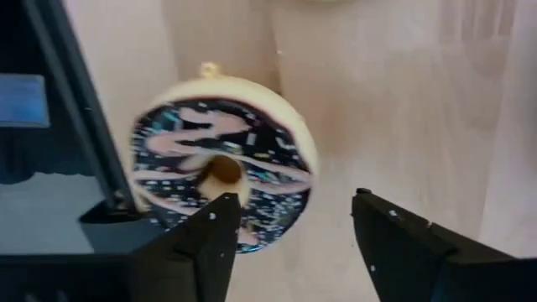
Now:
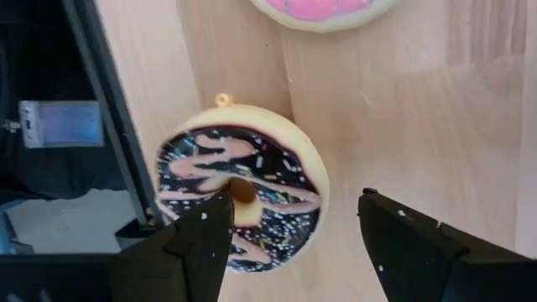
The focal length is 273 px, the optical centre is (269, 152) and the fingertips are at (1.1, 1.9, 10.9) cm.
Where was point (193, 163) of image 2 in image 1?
[175, 139]
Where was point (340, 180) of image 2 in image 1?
[326, 164]
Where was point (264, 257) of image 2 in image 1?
[251, 239]
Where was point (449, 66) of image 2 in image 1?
[440, 45]
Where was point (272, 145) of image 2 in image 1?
[265, 121]
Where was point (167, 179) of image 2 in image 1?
[144, 157]
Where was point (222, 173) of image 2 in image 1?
[208, 150]
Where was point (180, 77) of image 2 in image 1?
[155, 43]
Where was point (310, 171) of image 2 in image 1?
[303, 150]
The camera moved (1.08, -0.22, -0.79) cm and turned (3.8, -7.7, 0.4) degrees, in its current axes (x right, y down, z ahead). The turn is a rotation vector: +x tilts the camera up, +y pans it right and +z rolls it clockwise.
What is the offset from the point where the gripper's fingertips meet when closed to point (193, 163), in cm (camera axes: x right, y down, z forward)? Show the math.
Same point in image 1: (175, 139)
Lens distortion: small
With the camera's turn undone = (175, 139) rotated by (-3.8, 7.7, -0.4) degrees = (215, 158)
Parallax in x = 215 − 193 = 22 px
Pixels from centre = 215 − 269 = -54 px
Depth = (focal length × move right − pixels from centre × move ahead) / parallax = (273 × 1.08 − (-54) × (-0.79)) / 22 = (294.84 − 42.66) / 22 = 252.18 / 22 = 11.5 cm
Right of the camera = (x − centre x) × depth / focal length = (193 − 269) × 11.5 / 273 = -3.2 cm
Down from the camera = (y − centre y) × depth / focal length = (163 − 152) × 11.5 / 273 = 0.5 cm
Offset = (right, down, depth) − fingertips = (-3.2, 0.5, 11.5) − (1.1, 1.9, 10.9) = (-4.3, -1.4, 0.6) cm
If I closed now, would that point be between the fingertips? maybe
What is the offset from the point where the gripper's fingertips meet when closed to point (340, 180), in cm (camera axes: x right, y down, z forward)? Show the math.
Same point in image 1: (326, 164)
Lens distortion: small
With the camera's turn undone = (326, 164) rotated by (-3.8, 7.7, -0.4) degrees = (366, 183)
Parallax in x = 366 − 340 = 26 px
Pixels from centre = 366 − 269 = 97 px
Depth = (focal length × move right − pixels from centre × move ahead) / parallax = (273 × 1.08 − 97 × (-0.79)) / 26 = (294.84 − (-76.63)) / 26 = 371.47 / 26 = 14.3 cm
Right of the camera = (x − centre x) × depth / focal length = (340 − 269) × 14.3 / 273 = 3.7 cm
Down from the camera = (y − centre y) × depth / focal length = (180 − 152) × 14.3 / 273 = 1.5 cm
Offset = (right, down, depth) − fingertips = (3.7, 1.5, 14.3) − (1.1, 1.9, 10.9) = (2.6, -0.4, 3.4) cm
If I closed now, would that point be between the fingertips? no
